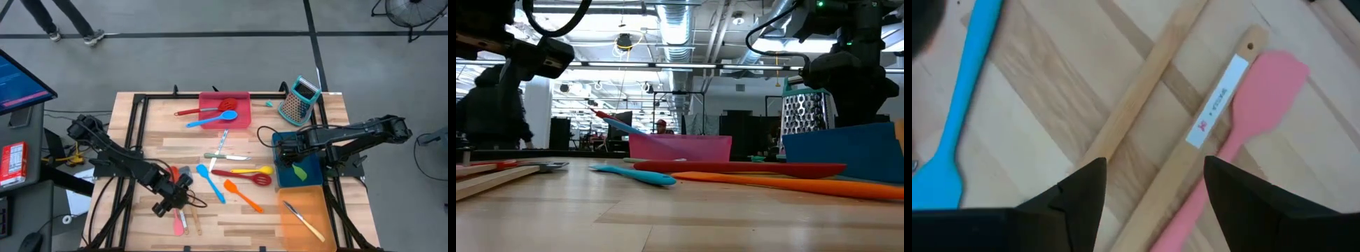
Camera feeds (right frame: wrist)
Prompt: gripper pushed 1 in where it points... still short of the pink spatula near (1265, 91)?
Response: yes

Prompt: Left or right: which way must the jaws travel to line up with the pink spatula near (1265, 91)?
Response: right

